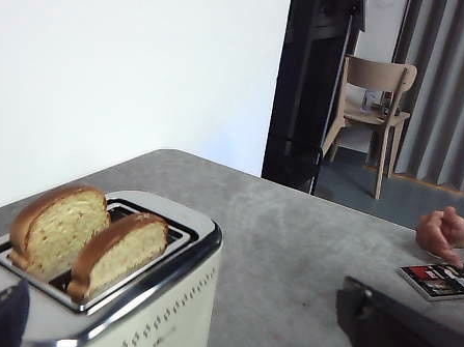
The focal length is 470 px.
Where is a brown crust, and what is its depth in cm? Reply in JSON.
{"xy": [100, 244], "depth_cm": 36.2}
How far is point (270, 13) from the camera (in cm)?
143.4
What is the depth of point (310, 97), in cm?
285.8
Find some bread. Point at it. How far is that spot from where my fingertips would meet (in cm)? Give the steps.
Where the fingertips would meet: at (184, 294), depth ~ 13.3 cm
Bread: at (49, 232), depth ~ 41.5 cm
Ahead = object depth - fingertip depth = 41.5 - 13.3 = 28.2 cm
Right of the fingertips ~ -11.9 cm
Down from the fingertips ~ 0.2 cm
Distance = sqrt(ahead**2 + right**2 + down**2) = sqrt(28.2**2 + (-11.9)**2 + 0.2**2) = 30.6 cm
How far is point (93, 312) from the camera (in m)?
0.353
